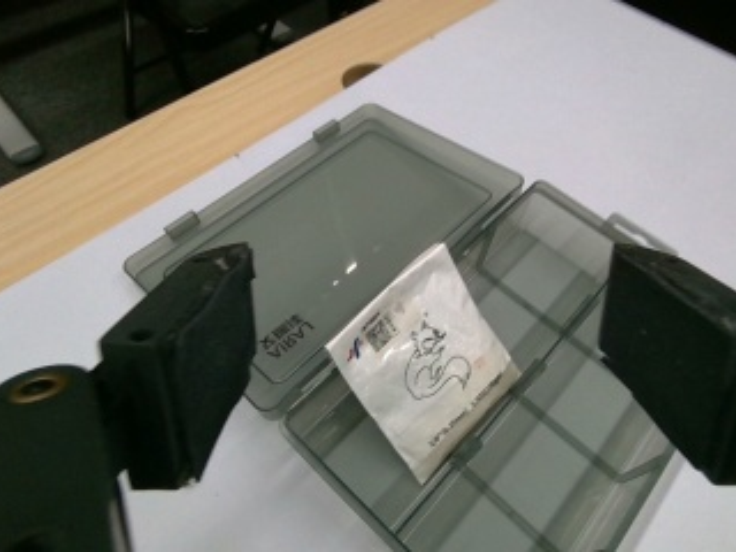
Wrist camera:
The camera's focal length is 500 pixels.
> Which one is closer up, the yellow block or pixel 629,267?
Not visible
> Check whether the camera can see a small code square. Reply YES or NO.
YES
